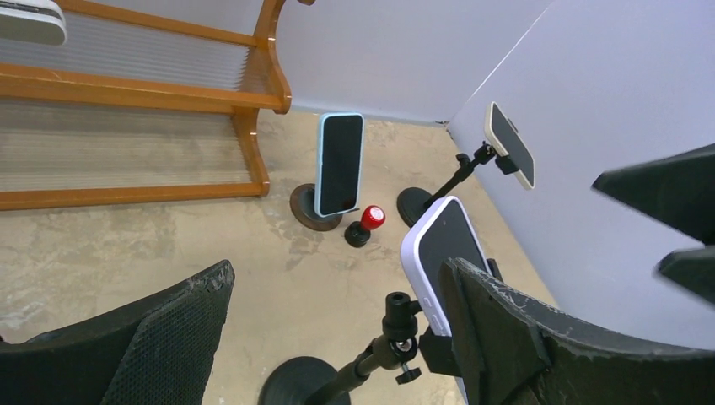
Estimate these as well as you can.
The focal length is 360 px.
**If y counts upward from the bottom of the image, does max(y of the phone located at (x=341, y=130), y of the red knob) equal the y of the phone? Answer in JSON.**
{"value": "yes"}

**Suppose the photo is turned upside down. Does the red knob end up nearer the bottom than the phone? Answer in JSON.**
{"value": "no"}

